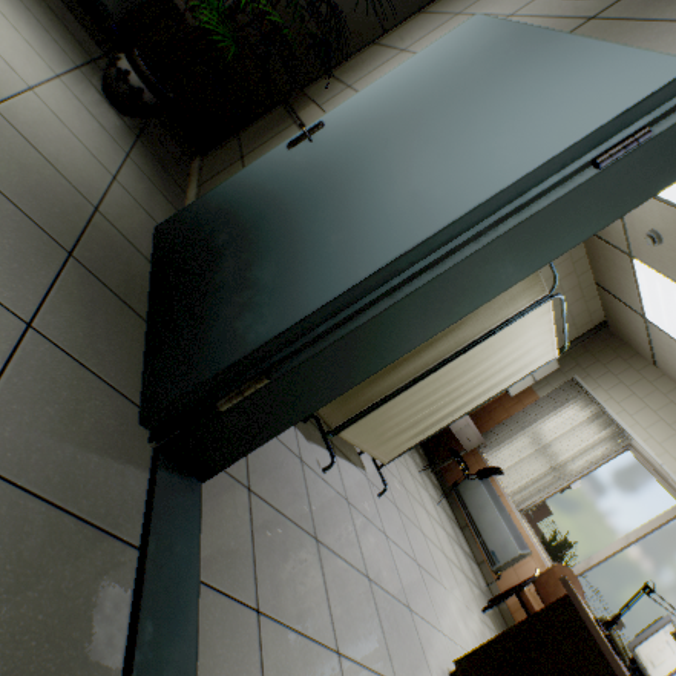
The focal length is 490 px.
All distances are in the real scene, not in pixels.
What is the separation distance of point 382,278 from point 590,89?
3.05 feet

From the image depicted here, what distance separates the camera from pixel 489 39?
6.99 ft

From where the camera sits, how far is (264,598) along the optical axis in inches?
67.8

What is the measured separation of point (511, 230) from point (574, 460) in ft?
17.5

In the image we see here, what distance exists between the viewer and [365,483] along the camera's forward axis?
3.58m

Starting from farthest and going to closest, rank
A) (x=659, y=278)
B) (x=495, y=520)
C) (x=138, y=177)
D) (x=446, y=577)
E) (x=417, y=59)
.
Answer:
(x=495, y=520), (x=659, y=278), (x=446, y=577), (x=138, y=177), (x=417, y=59)

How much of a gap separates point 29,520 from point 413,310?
1084 mm

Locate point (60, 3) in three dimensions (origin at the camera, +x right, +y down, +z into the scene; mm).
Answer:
(-2001, -2454, 3762)

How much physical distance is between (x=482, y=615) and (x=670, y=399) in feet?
11.7

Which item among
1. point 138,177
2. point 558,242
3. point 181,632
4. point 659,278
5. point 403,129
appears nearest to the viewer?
point 181,632

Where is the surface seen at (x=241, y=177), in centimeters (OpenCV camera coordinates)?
(-48, -83, 257)

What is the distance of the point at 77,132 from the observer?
263 centimetres

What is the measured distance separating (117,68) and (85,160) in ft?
3.89

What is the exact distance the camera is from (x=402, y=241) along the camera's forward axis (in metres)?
1.51

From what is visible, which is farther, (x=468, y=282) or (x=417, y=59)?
(x=417, y=59)

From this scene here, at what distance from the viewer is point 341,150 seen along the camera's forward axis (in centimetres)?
216

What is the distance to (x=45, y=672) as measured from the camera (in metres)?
1.00

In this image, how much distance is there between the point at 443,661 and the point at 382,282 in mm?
2525

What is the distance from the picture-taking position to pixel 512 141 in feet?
5.06

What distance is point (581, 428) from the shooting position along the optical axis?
20.0 ft

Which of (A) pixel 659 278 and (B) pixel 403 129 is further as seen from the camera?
(A) pixel 659 278

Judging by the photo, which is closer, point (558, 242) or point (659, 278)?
point (558, 242)

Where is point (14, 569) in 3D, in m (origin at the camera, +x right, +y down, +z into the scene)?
(-0.63, 0.45, 1.06)
